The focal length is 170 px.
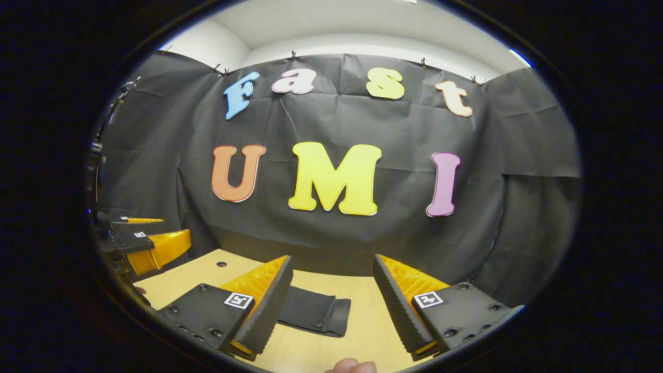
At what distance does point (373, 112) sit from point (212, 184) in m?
0.903

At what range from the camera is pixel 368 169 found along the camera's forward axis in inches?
25.96

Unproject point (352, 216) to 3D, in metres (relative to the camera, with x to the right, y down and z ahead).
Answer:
(0.083, 0.122, 0.668)

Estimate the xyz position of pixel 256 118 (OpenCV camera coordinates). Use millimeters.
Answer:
(-394, -422, 716)

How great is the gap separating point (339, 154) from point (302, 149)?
158 millimetres

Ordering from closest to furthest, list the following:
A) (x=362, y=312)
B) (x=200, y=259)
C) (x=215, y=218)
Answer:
(x=362, y=312)
(x=200, y=259)
(x=215, y=218)

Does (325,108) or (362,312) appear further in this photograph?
(325,108)

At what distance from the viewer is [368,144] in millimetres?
668

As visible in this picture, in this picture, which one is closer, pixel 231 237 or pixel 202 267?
pixel 202 267

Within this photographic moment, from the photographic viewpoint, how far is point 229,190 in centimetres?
70.5

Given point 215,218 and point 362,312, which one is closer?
point 362,312

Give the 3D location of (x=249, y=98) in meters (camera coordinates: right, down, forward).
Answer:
(-0.471, -0.594, 0.723)

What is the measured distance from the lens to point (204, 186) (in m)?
0.725

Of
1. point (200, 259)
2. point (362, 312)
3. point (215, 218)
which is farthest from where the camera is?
point (215, 218)

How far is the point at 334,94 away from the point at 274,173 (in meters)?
0.523

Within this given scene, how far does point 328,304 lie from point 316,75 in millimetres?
1177

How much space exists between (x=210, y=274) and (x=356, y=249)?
0.656 m

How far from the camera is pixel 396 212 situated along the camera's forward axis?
64.4cm

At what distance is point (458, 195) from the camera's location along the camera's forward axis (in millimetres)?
600

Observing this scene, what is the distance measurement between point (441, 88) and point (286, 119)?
0.881m

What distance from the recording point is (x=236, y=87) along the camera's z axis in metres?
0.737

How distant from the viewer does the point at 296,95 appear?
683mm

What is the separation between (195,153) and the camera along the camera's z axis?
714 millimetres
